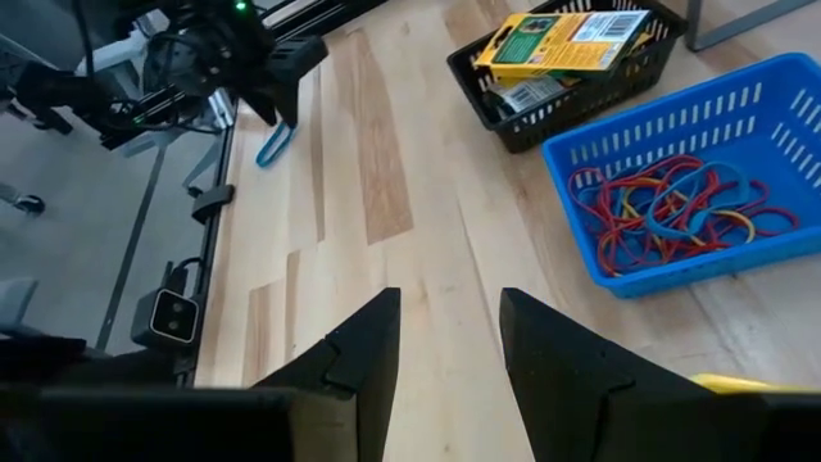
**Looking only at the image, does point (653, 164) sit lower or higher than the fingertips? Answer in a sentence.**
Point (653, 164) is higher in the image.

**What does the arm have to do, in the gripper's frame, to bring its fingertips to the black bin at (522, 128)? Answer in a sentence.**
Travel 77 millimetres to the right, 18 millimetres up and 241 millimetres forward.

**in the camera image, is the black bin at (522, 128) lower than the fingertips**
No.

